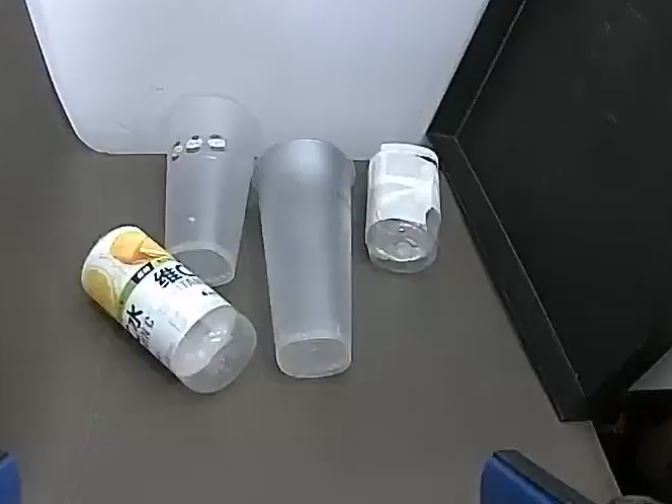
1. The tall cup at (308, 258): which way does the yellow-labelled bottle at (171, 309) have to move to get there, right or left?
right
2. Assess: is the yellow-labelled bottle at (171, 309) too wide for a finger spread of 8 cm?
No.
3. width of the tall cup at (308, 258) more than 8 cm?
No.
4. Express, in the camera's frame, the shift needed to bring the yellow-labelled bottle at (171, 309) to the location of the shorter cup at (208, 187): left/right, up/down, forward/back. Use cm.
right: 1.9 / up: 8.9 / forward: 8.3
